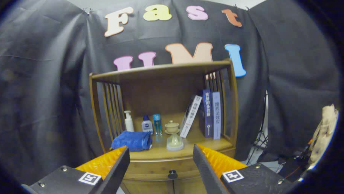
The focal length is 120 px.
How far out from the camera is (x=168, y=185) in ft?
1.348

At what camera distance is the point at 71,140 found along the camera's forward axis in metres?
0.586

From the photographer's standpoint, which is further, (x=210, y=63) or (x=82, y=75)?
(x=82, y=75)

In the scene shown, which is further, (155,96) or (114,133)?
(155,96)

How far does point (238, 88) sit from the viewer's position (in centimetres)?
86.6

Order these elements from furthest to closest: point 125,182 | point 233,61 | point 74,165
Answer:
point 233,61
point 74,165
point 125,182

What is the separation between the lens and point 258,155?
1.033 meters

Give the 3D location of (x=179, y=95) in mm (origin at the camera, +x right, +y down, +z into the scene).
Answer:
(48, -11, 773)

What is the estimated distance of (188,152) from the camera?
17.95 inches

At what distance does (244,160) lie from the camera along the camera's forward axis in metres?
0.955

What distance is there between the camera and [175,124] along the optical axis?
2.246 feet

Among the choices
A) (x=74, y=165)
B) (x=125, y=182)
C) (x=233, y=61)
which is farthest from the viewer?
(x=233, y=61)

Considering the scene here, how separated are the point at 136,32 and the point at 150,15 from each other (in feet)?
0.789

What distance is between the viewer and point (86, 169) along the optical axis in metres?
0.067

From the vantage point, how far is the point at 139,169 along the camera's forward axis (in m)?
0.420

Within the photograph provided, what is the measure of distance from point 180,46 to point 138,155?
84.4cm

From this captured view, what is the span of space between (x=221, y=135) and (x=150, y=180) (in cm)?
40.9

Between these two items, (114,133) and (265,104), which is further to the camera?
(265,104)

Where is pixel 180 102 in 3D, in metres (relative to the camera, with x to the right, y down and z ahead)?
(0.057, 0.035, 0.775)

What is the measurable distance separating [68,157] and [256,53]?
1.760m

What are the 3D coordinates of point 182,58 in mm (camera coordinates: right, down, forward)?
(74, -315, 853)

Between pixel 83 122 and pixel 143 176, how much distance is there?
621 mm

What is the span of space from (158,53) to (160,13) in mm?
485
